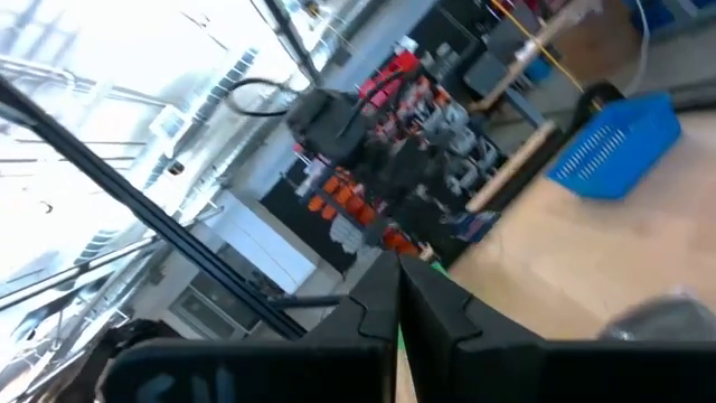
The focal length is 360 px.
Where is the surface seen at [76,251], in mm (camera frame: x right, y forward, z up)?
(-2946, 3721, -473)

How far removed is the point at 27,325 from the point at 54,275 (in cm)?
61.7

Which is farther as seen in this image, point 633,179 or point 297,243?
point 297,243

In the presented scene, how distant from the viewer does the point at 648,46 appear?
2.838 m

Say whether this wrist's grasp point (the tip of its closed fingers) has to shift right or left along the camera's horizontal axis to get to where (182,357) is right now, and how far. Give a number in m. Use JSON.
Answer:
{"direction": "left", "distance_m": 0.028}

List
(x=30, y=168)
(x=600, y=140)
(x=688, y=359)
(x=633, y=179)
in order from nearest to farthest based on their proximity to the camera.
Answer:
(x=688, y=359) < (x=633, y=179) < (x=600, y=140) < (x=30, y=168)

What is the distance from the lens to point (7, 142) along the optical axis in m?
2.657

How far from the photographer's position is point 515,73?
2.197 metres

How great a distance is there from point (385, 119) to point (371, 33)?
7.621 feet

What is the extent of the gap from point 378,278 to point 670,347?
0.056 m

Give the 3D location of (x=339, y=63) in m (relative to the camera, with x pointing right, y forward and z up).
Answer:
(-0.252, 4.279, 1.681)

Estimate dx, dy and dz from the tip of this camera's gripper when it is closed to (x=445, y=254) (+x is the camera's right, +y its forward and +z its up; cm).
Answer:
(16.8, 65.2, -8.4)

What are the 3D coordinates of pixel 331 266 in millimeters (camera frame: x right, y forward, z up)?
(-355, 4422, -747)

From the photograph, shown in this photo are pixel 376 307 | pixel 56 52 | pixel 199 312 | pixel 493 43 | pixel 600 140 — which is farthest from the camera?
pixel 199 312

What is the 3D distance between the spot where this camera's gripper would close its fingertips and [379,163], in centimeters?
33.5

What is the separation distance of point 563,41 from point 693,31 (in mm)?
885

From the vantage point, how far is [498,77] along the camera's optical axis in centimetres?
218.6

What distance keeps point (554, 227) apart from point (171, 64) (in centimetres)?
371.1

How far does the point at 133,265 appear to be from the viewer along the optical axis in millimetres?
4334

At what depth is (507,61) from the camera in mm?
2238

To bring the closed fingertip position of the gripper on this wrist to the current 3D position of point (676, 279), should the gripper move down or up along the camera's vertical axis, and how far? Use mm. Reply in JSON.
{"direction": "down", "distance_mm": 52}

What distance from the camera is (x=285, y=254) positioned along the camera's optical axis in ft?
14.678

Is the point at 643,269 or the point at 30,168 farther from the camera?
the point at 30,168

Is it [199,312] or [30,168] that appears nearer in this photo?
[30,168]

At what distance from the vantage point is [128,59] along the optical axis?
9.768 feet

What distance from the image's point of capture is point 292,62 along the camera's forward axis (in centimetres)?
409.9

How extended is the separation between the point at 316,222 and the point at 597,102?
367.2cm
